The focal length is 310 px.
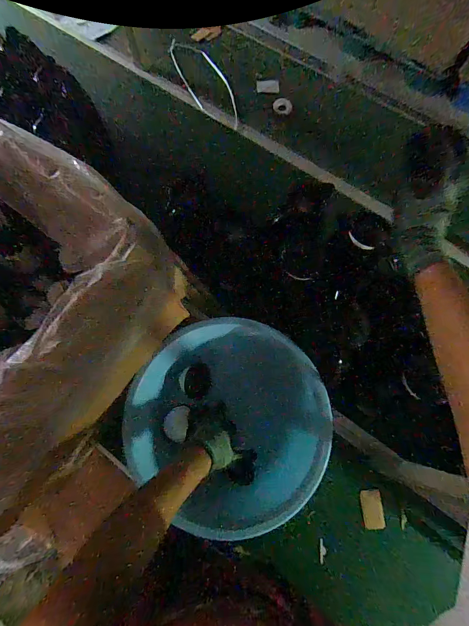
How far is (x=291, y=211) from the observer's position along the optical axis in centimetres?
62.6

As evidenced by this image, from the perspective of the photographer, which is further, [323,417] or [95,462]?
[323,417]

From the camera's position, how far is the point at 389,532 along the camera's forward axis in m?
0.612

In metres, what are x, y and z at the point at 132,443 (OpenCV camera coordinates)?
(-0.188, 0.241, 0.565)

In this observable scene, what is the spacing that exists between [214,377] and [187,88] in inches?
36.58

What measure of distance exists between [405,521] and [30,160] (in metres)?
0.868

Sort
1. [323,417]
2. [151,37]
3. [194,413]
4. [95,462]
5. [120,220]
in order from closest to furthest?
[120,220]
[95,462]
[323,417]
[194,413]
[151,37]

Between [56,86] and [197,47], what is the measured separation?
1.704 feet

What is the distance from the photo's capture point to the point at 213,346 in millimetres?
663

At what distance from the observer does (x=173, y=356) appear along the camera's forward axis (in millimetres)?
647

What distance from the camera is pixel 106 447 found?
52.3cm

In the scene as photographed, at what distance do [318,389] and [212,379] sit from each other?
218 millimetres

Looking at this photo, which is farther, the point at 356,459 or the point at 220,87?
the point at 220,87

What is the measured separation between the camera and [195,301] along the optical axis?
665mm

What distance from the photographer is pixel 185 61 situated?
3.282 feet

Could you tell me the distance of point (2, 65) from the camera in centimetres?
75.3

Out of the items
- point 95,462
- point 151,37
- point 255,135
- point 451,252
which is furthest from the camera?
point 151,37

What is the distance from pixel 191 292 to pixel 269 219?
22.6 cm

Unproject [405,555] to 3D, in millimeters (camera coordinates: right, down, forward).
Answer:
(327, 462, 584)

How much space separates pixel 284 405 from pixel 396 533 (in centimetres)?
33.4

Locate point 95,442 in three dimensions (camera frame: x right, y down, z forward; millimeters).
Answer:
(-231, 215, 510)

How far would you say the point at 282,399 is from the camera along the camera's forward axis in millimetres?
613

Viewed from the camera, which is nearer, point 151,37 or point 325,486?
point 325,486
